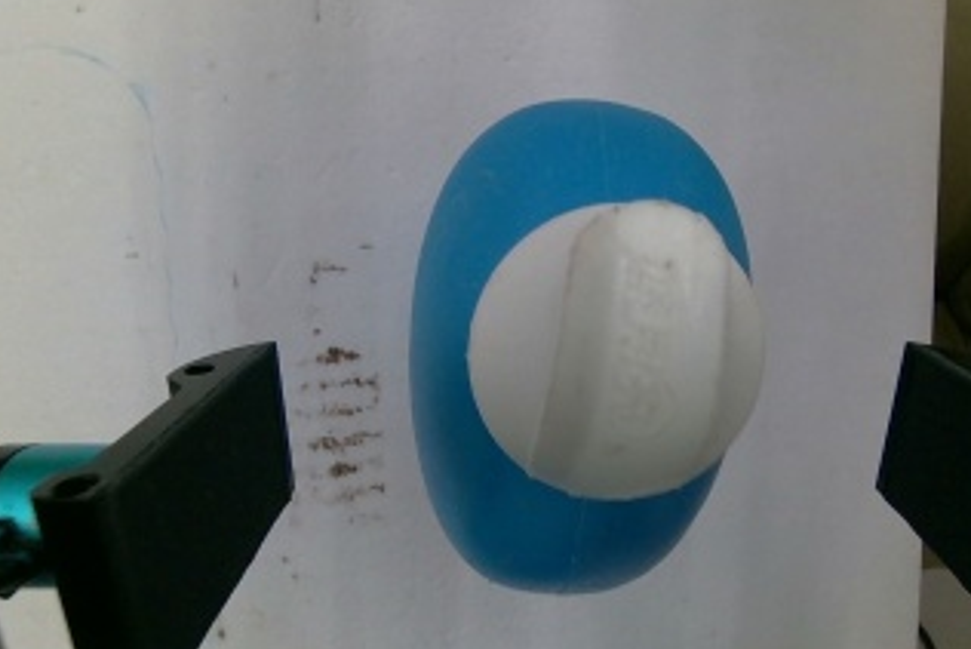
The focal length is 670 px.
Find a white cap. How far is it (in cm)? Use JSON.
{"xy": [619, 349], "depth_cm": 6.3}
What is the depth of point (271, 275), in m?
0.252
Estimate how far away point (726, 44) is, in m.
0.250
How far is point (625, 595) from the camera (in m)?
0.273
